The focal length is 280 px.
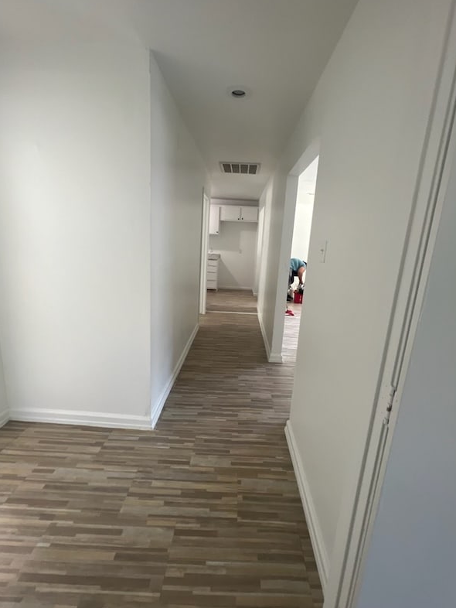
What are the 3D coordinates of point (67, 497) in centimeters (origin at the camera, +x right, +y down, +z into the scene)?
(-85, 102, 155)

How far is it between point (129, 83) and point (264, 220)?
12.8ft

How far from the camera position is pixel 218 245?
25.4 feet

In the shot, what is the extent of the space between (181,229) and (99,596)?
8.00 feet

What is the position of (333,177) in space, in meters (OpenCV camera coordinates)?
(0.53, -0.64, 1.39)

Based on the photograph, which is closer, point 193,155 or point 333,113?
point 333,113

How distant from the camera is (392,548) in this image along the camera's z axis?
0.80m

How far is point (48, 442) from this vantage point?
1921 millimetres

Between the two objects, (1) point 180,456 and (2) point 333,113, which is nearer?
(2) point 333,113

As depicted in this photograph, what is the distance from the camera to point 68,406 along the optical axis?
6.90 feet

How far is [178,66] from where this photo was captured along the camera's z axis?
5.54 feet

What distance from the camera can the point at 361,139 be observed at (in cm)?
105

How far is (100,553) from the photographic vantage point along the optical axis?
1290mm

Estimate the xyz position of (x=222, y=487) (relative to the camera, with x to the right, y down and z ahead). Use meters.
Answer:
(-0.03, 1.04, 1.64)

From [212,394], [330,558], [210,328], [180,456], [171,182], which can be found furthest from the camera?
[210,328]

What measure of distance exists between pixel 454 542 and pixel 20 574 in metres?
1.59

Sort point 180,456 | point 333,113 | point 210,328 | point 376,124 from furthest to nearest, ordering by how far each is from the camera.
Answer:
point 210,328 → point 180,456 → point 333,113 → point 376,124

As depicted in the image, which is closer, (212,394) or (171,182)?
(171,182)

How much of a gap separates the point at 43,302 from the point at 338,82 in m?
2.18

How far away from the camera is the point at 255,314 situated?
5.49 m

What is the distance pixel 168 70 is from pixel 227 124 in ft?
2.87

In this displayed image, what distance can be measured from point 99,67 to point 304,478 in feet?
8.53

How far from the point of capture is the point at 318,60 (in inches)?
60.7
